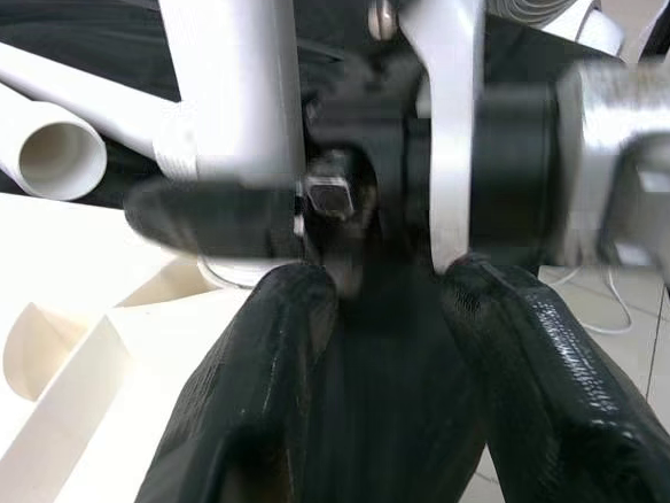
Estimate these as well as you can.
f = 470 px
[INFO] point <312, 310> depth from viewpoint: 7.8 cm
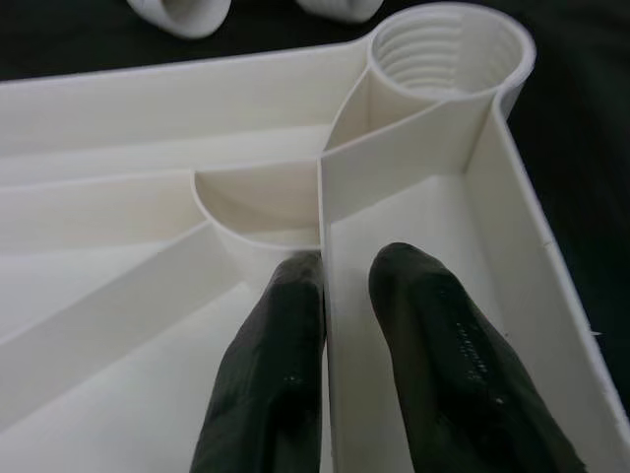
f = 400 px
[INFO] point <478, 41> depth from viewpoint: 14.0 cm
